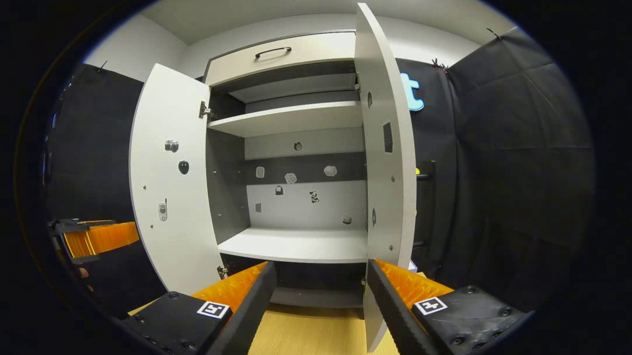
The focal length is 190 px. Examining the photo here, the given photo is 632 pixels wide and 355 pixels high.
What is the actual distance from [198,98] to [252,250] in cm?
55.7

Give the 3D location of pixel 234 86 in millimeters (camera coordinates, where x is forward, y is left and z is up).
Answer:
(528, 279, 355)

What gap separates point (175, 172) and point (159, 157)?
7.0 centimetres

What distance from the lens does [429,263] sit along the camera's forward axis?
83.4 centimetres

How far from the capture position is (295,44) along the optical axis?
434 mm

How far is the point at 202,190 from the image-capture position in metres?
0.479

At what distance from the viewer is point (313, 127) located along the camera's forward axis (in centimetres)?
66.0

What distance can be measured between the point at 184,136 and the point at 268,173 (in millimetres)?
383

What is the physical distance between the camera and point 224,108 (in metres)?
0.589

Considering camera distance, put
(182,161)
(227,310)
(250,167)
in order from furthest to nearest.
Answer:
(250,167)
(182,161)
(227,310)

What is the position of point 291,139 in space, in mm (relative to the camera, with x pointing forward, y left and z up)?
(708, 95, 167)

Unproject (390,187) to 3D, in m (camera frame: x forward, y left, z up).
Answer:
(0.212, -0.090, -0.013)

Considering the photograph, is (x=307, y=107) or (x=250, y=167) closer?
(x=307, y=107)

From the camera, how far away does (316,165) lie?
2.284 ft

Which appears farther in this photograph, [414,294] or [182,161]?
[182,161]

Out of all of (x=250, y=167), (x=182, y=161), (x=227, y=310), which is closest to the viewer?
(x=227, y=310)

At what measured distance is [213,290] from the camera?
8.5cm

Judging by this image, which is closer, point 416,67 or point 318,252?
point 318,252

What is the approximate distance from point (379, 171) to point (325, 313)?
0.606 m

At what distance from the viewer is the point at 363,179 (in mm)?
669

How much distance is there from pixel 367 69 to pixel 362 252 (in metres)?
0.496

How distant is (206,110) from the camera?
0.476m

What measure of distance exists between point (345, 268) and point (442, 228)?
59.8 centimetres
